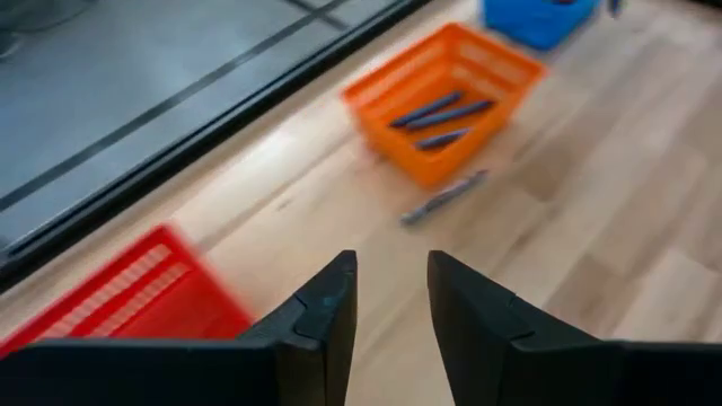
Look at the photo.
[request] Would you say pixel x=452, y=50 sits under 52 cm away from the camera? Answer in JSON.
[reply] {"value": true}
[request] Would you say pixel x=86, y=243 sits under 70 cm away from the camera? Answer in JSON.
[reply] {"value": true}
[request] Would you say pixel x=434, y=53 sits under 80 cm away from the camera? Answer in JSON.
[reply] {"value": true}
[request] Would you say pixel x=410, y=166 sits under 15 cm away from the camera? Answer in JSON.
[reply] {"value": false}
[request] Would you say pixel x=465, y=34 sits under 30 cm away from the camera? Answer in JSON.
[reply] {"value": false}
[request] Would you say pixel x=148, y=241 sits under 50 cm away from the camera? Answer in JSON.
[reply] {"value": true}
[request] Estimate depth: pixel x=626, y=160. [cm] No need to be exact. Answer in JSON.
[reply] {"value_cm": 33}
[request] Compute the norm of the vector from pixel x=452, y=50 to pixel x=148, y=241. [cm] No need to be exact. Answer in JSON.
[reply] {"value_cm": 33}
